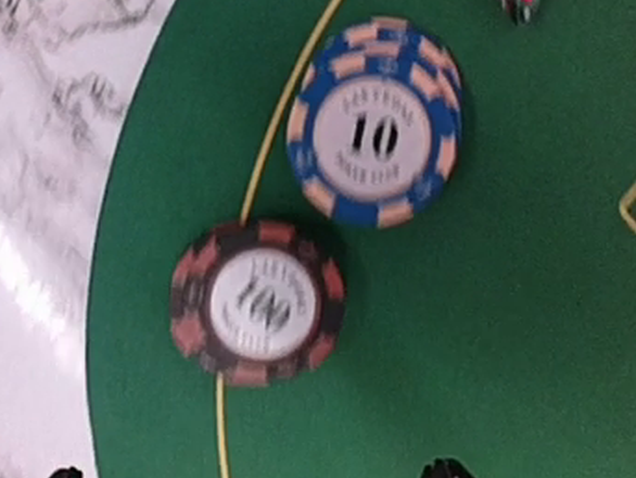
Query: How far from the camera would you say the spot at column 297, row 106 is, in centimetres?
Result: 14.6 cm
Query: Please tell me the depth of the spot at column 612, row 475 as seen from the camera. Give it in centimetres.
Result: 17.7 cm
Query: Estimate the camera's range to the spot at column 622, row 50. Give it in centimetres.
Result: 16.0 cm
